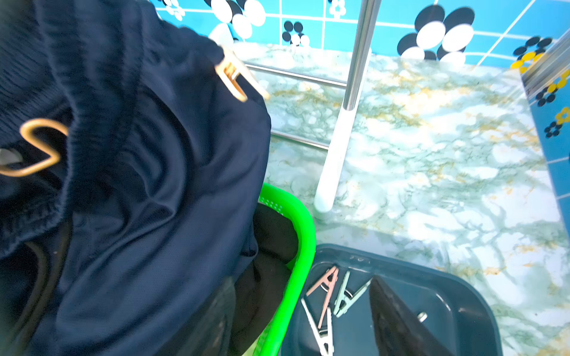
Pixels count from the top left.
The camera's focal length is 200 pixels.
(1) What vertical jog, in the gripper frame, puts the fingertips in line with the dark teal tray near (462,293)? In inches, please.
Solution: The up/down offset of the dark teal tray near (462,293) from the tool axis, in the gripper frame, is 6.6 inches down.
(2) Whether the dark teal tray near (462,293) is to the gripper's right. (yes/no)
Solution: Yes.
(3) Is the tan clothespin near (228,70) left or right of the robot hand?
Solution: The answer is left.
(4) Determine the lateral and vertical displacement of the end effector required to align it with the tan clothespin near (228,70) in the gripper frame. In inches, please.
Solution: To center the tan clothespin near (228,70) on the tool axis, the gripper moves 2.3 inches to the left and 3.4 inches up.
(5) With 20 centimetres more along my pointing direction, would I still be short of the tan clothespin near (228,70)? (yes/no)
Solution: No.
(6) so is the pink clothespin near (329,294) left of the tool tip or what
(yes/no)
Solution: No.
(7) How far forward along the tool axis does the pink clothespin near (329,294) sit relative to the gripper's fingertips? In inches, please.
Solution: 5.0 inches.
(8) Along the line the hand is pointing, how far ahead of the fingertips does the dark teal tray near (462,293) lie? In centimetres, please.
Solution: About 11.2 centimetres, forward only.
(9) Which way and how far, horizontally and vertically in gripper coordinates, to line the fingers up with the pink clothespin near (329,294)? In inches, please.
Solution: Move the gripper 1.9 inches to the right and 7.6 inches down.
